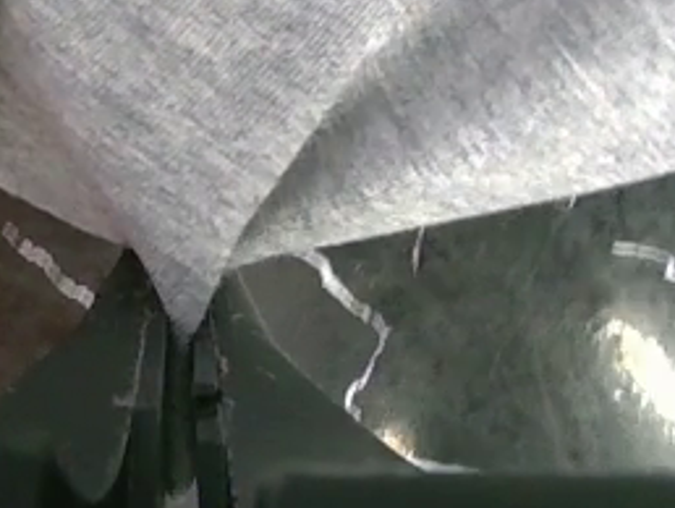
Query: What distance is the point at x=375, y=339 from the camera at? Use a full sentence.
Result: Seen from the camera, the point at x=375, y=339 lies at a depth of 16.7 cm.
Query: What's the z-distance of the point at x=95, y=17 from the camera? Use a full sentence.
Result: The estimated depth of the point at x=95, y=17 from the camera is 12.5 cm.
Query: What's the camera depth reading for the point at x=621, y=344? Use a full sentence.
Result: From the viewpoint of this photo, the point at x=621, y=344 is 16.8 cm away.
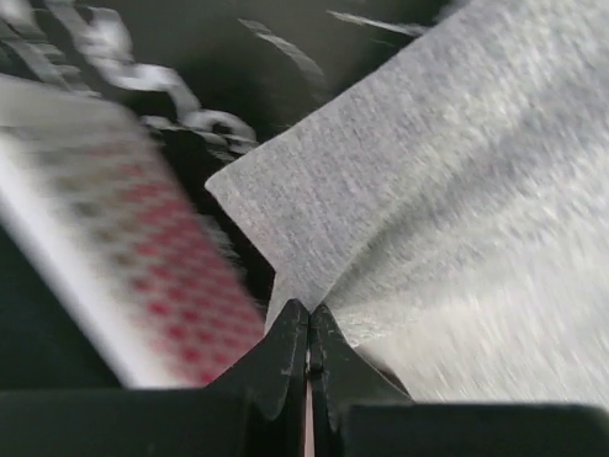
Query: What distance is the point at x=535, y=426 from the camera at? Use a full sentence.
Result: Seen from the camera, the point at x=535, y=426 lies at a depth of 3.2 cm.
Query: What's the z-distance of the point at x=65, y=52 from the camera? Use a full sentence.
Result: The estimated depth of the point at x=65, y=52 from the camera is 24.1 cm.
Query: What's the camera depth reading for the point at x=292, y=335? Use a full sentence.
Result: From the viewpoint of this photo, the point at x=292, y=335 is 10.7 cm away.
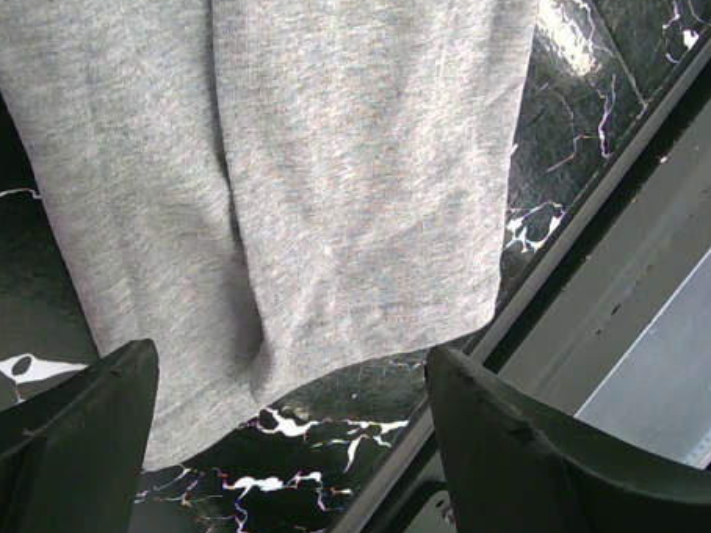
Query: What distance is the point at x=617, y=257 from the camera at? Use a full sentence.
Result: Seen from the camera, the point at x=617, y=257 lies at a depth of 35.6 cm.
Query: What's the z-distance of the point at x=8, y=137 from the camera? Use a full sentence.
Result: The estimated depth of the point at x=8, y=137 from the camera is 14.5 cm.
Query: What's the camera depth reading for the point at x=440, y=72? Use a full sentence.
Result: From the viewpoint of this photo, the point at x=440, y=72 is 20.6 cm away.
